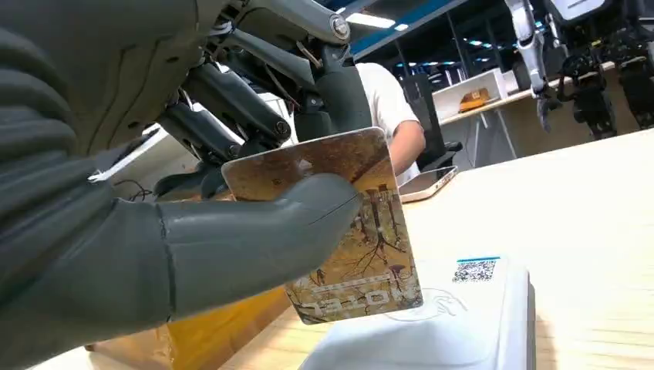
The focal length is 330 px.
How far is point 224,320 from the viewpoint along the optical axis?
236 mm

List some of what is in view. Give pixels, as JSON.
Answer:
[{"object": "white sensor", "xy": [455, 324]}, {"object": "card", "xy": [351, 231]}]
